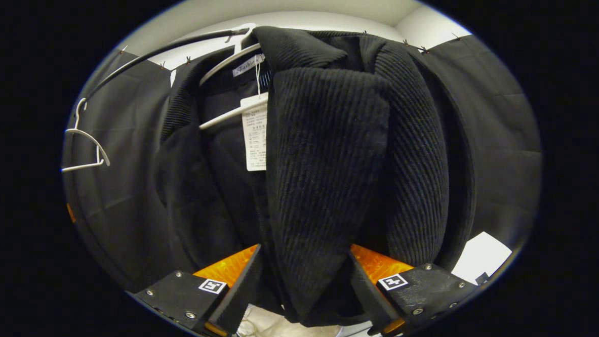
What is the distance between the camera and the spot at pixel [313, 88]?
0.071 meters.
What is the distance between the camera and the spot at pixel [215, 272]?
0.076 meters.
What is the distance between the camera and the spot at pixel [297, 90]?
0.076 meters.
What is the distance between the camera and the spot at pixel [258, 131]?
0.150 meters.
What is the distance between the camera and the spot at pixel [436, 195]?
0.066 meters.
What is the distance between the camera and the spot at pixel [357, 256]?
0.102 meters.
